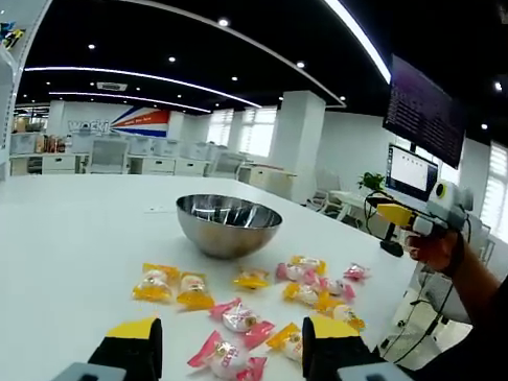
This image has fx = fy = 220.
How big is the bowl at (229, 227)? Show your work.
Physical span ~ 15.5 cm
Edge pixels: (179, 220), (273, 234)
Span in the image = sqrt((273 - 179)**2 + (234 - 220)**2) = 95 px
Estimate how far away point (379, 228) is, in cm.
316.9
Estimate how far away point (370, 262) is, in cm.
49.1
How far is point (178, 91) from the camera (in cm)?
559.0
